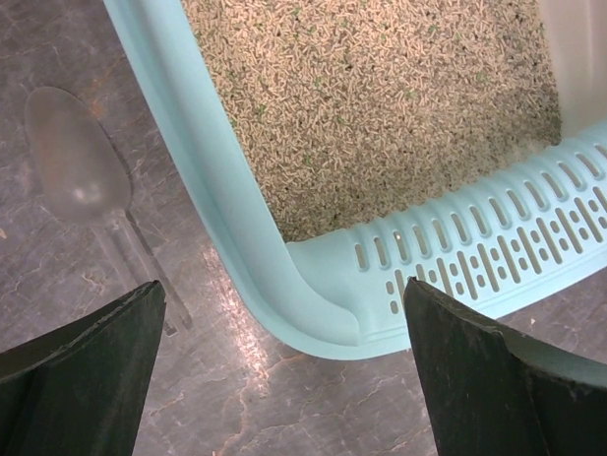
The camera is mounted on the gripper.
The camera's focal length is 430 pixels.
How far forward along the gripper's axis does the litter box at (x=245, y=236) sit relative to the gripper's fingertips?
74 millimetres
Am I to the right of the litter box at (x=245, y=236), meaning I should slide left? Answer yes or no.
yes
